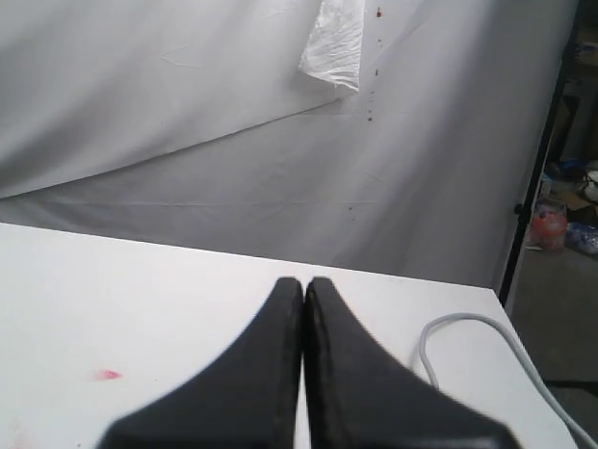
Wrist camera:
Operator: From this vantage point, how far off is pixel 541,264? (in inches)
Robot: 106.8 in
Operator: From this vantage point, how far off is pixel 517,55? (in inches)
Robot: 46.0 in
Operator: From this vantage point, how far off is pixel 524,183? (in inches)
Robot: 51.2 in
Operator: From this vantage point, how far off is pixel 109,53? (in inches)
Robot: 44.9 in
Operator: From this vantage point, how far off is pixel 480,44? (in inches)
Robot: 45.6 in
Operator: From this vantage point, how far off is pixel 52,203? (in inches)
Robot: 52.5 in
